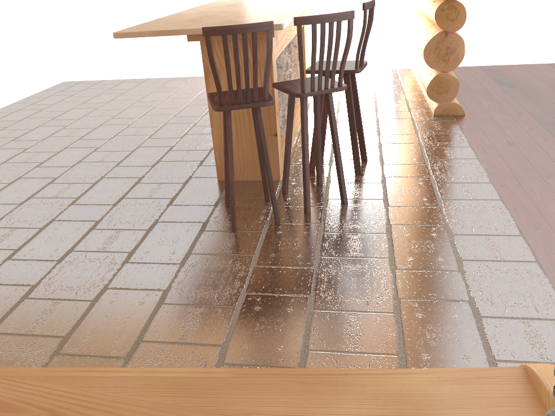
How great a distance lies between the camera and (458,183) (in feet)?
12.7

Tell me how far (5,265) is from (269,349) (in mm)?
1927

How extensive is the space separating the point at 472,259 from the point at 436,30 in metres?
3.24

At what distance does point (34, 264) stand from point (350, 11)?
253 centimetres

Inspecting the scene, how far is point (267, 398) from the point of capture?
1817 millimetres

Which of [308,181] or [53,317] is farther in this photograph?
[308,181]

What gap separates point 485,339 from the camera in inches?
90.7

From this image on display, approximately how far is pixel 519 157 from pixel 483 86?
102 inches

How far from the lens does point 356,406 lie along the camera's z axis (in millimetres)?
1763

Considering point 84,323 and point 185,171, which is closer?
point 84,323

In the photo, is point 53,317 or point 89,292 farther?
point 89,292

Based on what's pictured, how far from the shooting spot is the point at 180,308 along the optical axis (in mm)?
2666

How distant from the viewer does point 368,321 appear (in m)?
2.47

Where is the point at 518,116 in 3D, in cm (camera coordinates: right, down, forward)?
(253, -96, 527)

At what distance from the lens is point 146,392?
188 cm

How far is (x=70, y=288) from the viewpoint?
290 centimetres

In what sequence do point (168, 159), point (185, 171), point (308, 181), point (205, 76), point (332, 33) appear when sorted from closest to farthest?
1. point (332, 33)
2. point (308, 181)
3. point (205, 76)
4. point (185, 171)
5. point (168, 159)

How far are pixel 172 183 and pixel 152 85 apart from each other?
4238mm

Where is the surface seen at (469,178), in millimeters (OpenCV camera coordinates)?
(1506, -232, 3934)

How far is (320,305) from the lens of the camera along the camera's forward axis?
2.61m

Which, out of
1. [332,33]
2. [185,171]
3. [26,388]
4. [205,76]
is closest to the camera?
[26,388]

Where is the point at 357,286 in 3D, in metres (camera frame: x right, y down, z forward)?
(0.44, 0.43, 2.74)

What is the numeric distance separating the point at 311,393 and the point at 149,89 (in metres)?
6.71
